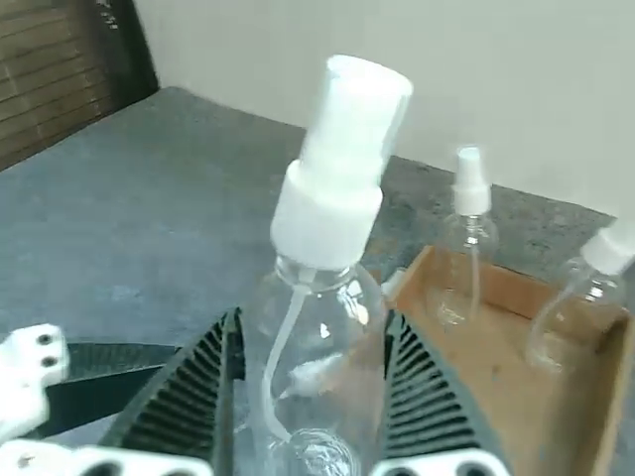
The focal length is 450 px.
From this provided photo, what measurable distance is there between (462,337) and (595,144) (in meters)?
0.214

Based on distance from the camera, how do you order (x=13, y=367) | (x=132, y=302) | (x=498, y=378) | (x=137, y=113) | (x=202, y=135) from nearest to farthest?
(x=13, y=367) → (x=498, y=378) → (x=132, y=302) → (x=202, y=135) → (x=137, y=113)

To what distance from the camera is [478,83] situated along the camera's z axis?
0.426 metres

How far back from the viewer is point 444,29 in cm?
41.6

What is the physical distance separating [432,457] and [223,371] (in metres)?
0.047

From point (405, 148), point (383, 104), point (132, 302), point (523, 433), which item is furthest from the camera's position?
point (405, 148)

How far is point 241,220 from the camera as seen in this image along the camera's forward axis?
1.540ft

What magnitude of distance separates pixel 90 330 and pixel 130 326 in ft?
0.113

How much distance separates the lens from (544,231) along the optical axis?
0.416 metres

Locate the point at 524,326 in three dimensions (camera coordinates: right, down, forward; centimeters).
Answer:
(15.0, 6.8, 34.6)

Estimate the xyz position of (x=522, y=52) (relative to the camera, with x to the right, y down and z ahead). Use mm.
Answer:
(167, -161, 389)

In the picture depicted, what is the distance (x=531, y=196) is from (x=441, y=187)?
0.291ft

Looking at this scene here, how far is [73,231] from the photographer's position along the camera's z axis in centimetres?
48.1

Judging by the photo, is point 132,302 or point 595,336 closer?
point 595,336

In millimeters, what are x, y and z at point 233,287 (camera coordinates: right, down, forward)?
(-86, 44, 404)

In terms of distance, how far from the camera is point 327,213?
0.098 metres

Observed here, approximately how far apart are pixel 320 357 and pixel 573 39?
0.367 meters

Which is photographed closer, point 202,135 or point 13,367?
point 13,367

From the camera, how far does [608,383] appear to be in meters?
0.284

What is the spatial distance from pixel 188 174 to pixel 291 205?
0.469 m

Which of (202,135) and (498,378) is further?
(202,135)

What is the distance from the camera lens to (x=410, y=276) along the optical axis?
34.5 centimetres

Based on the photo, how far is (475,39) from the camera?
40.5 cm
